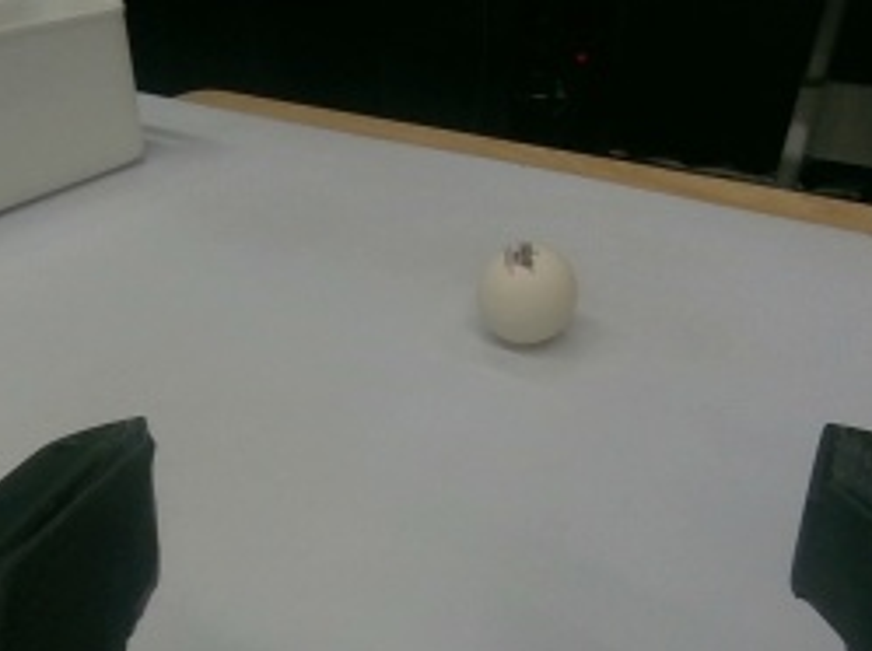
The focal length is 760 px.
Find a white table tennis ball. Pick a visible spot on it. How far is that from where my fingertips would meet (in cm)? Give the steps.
Where the fingertips would meet: pixel (458, 463), depth ≈ 11.2 cm
White table tennis ball: pixel (530, 288), depth ≈ 29.0 cm
Ahead = object depth - fingertip depth = 29.0 - 11.2 = 17.8 cm
Right of the fingertips ≈ 4.2 cm
Down from the fingertips ≈ -5.6 cm
Straight-line distance = √(ahead² + right² + down²) = √(17.8² + 4.2² + (-5.6)²) = 19.1 cm
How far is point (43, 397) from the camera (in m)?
0.297
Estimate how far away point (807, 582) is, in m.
0.090
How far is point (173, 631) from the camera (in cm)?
20.7
